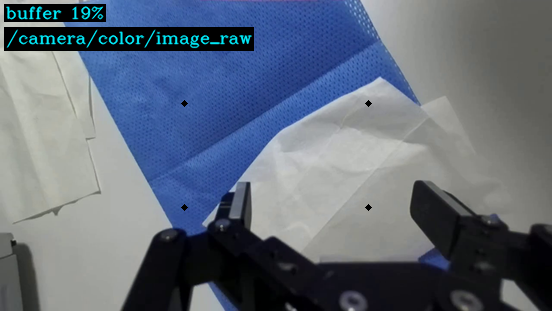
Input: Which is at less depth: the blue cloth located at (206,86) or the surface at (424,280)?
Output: The surface at (424,280)
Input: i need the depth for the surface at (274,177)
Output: 0.254 metres
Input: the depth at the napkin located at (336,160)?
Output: 0.238 metres
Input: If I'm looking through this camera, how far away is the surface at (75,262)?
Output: 0.345 metres
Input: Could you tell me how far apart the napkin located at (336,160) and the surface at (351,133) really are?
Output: 0.024 metres
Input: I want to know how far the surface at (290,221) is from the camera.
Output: 0.249 metres
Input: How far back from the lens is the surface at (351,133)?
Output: 0.235 metres
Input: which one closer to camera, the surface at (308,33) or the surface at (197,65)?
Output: The surface at (308,33)
